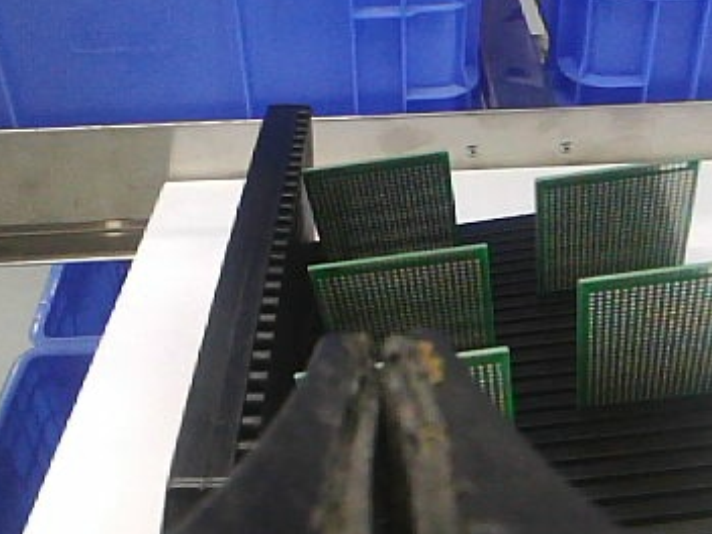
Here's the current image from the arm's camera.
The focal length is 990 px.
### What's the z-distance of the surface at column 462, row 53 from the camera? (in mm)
~569 millimetres

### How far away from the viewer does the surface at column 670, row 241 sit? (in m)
~0.39 metres

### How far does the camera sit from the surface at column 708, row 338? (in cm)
~33 centimetres

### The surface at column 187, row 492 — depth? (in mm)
~248 millimetres

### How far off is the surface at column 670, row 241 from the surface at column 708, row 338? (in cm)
~7 centimetres

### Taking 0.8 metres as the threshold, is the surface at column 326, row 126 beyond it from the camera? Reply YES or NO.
NO

